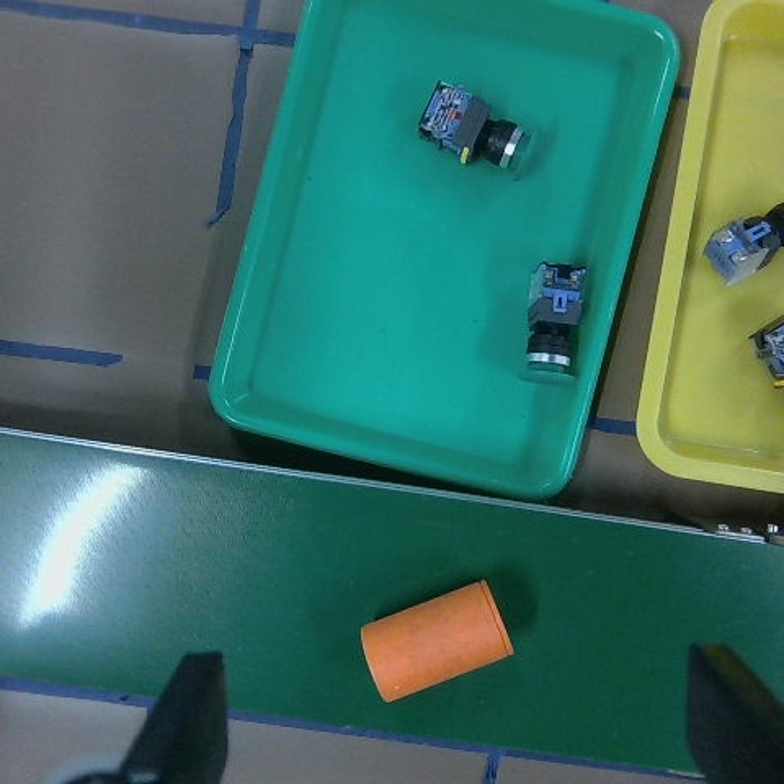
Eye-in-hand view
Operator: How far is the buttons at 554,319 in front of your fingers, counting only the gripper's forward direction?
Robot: 341 millimetres
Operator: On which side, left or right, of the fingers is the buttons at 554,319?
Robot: Right
